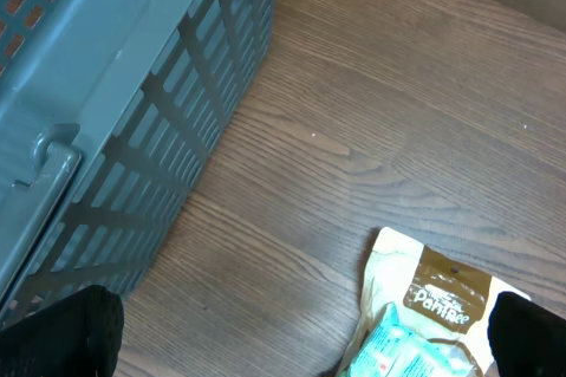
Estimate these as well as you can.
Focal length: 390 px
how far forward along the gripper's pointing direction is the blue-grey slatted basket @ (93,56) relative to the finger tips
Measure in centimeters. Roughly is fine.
roughly 36 cm
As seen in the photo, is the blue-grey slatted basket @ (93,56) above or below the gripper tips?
above
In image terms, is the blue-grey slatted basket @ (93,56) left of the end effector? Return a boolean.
true
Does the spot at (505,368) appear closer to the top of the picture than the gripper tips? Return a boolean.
false
